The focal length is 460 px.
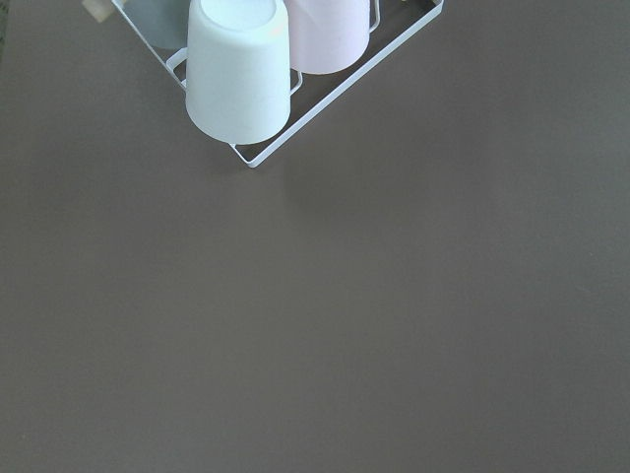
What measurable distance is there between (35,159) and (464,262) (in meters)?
0.42

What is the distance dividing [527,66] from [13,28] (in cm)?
51.5

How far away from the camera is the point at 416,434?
14.78 inches

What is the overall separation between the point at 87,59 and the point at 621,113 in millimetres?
503

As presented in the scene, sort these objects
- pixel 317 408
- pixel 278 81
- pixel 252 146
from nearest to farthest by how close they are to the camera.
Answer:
pixel 278 81 → pixel 317 408 → pixel 252 146

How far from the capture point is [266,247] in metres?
0.41

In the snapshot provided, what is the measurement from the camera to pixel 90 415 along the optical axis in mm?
411

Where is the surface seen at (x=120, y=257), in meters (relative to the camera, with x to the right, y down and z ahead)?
(-0.182, 0.017, 0.428)

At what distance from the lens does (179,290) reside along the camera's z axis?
41.7cm

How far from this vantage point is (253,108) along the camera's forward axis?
1.019ft

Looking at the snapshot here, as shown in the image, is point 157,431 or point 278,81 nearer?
point 278,81

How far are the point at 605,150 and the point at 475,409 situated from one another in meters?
0.24

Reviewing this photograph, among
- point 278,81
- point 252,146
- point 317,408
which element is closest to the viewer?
point 278,81

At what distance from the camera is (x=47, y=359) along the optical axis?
16.66 inches

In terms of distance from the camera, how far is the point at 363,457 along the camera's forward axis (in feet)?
1.24

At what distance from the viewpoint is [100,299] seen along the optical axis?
0.42 meters

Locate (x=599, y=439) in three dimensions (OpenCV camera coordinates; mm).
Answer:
(224, 157, 358)

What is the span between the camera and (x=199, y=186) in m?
0.43

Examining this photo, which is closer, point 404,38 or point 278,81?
point 278,81

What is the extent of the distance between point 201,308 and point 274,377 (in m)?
0.09

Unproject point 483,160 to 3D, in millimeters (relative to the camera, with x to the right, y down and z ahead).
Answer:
(147, -69, 399)

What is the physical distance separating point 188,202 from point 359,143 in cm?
16.8

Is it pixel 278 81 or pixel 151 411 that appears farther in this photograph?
pixel 151 411
